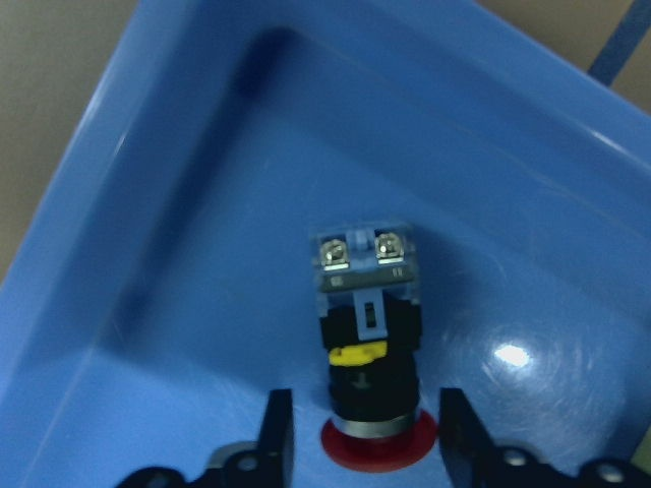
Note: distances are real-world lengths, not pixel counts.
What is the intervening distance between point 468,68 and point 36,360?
16.8 centimetres

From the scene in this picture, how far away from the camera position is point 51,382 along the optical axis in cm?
16.6

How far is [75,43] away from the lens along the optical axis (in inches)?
6.13

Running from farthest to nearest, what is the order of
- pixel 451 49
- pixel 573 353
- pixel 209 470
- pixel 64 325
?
pixel 573 353 → pixel 64 325 → pixel 451 49 → pixel 209 470

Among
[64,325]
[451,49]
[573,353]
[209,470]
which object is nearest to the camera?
[209,470]

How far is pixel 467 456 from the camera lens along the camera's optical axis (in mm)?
121

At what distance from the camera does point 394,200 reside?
168 millimetres

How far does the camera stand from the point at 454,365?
0.586ft

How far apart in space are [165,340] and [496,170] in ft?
0.439

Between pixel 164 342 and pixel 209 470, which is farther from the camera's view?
pixel 164 342

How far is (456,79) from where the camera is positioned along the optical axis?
0.475 ft

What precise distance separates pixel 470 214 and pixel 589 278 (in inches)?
2.04

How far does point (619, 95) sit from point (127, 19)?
17.1 centimetres

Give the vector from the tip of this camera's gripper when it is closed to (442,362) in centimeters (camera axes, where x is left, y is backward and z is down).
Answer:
(-3.1, -1.8, -1.3)

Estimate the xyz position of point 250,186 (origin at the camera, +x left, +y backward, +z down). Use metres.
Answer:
(0.027, -0.165, -0.021)

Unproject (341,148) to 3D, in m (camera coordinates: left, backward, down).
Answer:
(-0.005, -0.164, -0.034)

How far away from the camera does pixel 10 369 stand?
153mm

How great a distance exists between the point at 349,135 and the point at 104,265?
0.093 meters

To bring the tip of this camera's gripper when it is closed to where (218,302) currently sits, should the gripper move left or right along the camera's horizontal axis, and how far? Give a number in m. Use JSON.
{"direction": "left", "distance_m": 0.052}

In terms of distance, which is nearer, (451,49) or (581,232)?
(451,49)

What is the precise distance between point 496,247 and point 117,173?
0.427 ft

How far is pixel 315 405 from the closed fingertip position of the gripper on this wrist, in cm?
2.5

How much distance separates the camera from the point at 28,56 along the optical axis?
15.6cm

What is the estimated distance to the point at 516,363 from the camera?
180 mm

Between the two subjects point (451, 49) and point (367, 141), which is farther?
point (367, 141)

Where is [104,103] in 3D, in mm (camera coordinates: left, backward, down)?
(64, -135, -41)

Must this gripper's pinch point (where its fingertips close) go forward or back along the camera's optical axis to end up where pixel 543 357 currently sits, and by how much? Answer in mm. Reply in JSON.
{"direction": "forward", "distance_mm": 19}
